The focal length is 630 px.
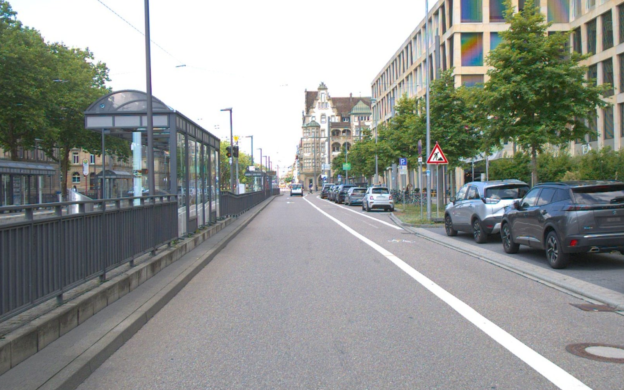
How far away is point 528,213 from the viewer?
13194 millimetres

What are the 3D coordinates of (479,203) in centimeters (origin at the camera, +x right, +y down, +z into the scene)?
(453, 22, 1715)

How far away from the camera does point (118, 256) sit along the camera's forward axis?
8.12 m

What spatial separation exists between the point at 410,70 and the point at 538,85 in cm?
5744

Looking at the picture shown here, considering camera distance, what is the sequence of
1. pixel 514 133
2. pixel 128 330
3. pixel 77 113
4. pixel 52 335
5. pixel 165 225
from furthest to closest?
1. pixel 77 113
2. pixel 514 133
3. pixel 165 225
4. pixel 128 330
5. pixel 52 335

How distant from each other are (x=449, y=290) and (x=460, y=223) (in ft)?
30.6

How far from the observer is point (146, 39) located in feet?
36.3

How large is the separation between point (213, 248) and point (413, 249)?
5158 millimetres

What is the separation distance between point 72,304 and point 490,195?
12708 mm

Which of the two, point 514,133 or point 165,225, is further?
point 514,133

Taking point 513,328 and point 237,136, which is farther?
point 237,136

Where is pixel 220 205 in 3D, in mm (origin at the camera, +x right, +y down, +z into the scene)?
(-3067, 326, 21063)

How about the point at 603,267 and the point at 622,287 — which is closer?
the point at 622,287

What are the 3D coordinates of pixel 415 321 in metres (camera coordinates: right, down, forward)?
(1.19, 1.38, 7.25)

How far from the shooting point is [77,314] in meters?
6.19

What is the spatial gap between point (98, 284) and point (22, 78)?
44.0 meters

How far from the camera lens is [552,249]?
1211 cm

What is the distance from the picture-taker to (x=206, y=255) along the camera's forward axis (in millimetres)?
12789

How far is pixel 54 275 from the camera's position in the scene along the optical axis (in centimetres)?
593

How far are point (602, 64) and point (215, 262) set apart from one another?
49944mm

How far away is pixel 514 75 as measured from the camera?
2336cm

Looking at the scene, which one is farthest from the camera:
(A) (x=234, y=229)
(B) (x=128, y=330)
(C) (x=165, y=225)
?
(A) (x=234, y=229)

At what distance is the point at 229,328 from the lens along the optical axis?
689 centimetres
